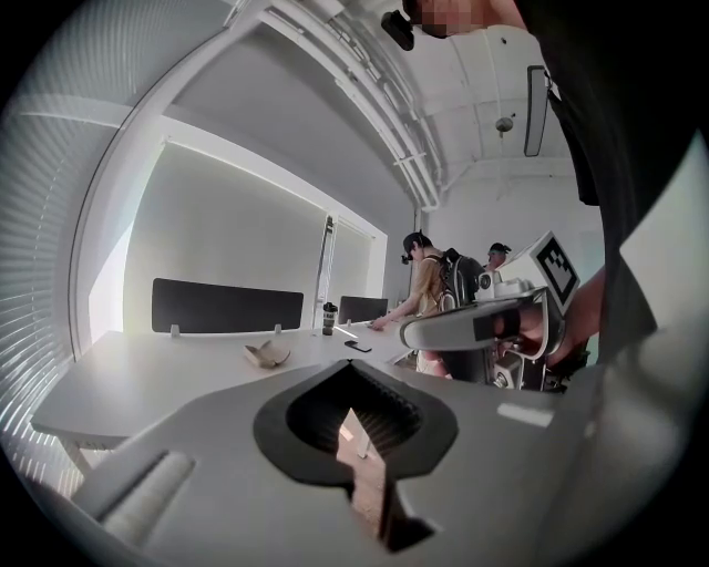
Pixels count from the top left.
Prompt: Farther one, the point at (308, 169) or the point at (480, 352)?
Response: the point at (308, 169)

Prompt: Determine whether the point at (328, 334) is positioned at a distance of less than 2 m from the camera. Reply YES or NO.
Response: YES

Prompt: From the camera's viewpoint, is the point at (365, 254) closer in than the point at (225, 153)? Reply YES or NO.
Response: NO

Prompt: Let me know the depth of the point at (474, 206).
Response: around 2.741 m

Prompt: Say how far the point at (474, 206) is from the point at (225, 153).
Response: around 3.855 m

